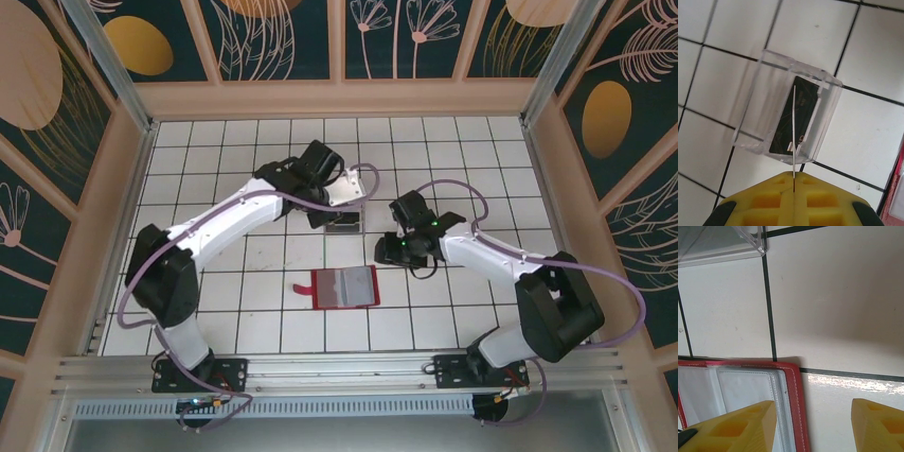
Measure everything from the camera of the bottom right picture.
whats the distance to the red card holder at (795, 405) from the gripper fingers
[centimetres] No need to be exact.
Answer:
The fingertips are 6 cm from the red card holder at (795, 405).
